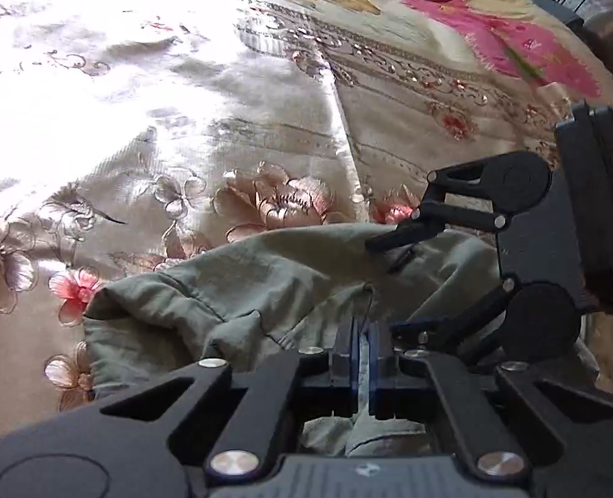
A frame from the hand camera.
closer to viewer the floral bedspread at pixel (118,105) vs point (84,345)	Point (84,345)
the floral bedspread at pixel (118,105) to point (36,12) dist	7 inches
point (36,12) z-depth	15 inches
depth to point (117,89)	14 inches
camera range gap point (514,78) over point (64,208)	22 inches
